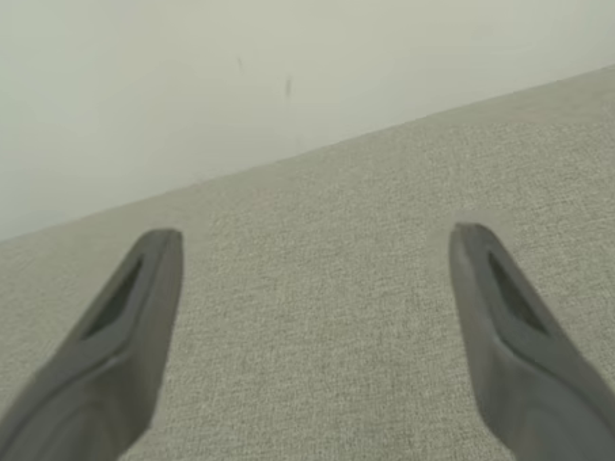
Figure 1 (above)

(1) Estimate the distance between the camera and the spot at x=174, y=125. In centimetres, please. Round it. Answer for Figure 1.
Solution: 65 cm
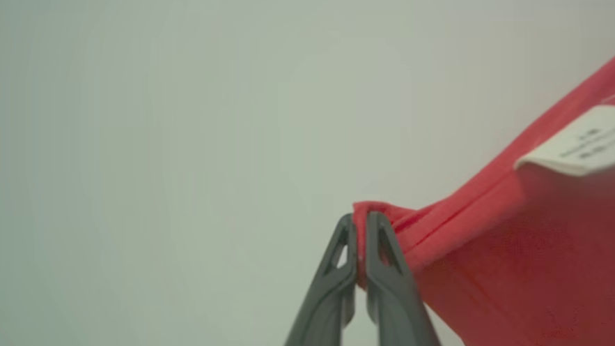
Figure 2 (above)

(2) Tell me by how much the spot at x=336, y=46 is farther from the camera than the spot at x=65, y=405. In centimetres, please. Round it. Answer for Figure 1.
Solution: 52 cm
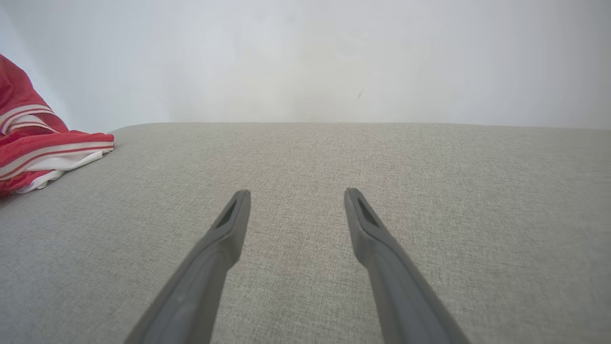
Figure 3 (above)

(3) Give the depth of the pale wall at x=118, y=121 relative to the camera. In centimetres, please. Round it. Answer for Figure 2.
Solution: 43 cm
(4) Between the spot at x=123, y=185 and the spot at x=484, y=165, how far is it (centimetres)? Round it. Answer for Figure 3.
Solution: 40 cm
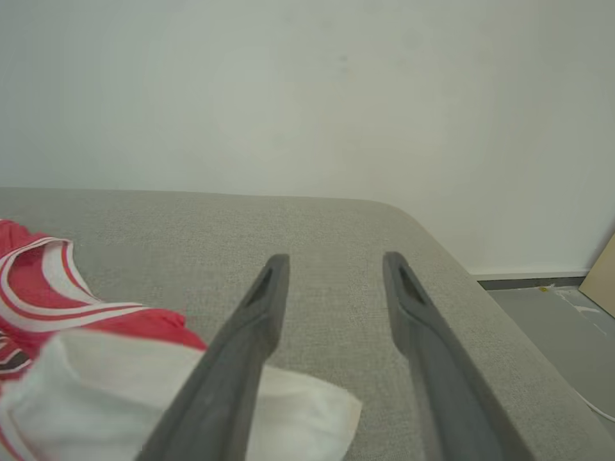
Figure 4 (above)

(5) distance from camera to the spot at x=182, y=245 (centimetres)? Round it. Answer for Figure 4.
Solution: 33 cm
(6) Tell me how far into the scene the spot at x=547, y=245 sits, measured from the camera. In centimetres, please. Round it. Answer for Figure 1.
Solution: 28 cm
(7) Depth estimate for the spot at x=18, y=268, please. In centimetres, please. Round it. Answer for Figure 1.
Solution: 46 cm
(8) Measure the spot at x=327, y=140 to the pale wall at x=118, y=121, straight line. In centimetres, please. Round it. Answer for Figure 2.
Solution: 24 cm
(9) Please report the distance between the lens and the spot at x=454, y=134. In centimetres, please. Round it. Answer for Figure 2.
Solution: 37 cm
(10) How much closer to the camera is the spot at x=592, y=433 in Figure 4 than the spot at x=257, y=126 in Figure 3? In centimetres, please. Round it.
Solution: 21 cm
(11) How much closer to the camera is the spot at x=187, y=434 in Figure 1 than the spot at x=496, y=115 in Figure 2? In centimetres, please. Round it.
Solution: 11 cm
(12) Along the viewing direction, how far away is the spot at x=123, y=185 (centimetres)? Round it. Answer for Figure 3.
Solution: 27 cm
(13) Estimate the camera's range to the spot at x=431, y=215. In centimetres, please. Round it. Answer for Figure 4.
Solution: 75 cm
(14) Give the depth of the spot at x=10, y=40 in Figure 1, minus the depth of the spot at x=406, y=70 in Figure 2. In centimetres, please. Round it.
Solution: 23 cm
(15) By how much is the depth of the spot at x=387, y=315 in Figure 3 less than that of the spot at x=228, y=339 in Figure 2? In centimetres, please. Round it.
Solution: 33 cm
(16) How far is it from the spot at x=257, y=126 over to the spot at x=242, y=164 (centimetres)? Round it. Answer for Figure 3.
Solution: 15 cm
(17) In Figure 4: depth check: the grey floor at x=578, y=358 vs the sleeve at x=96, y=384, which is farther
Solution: the grey floor
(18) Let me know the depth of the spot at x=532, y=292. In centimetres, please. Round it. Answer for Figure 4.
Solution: 101 cm
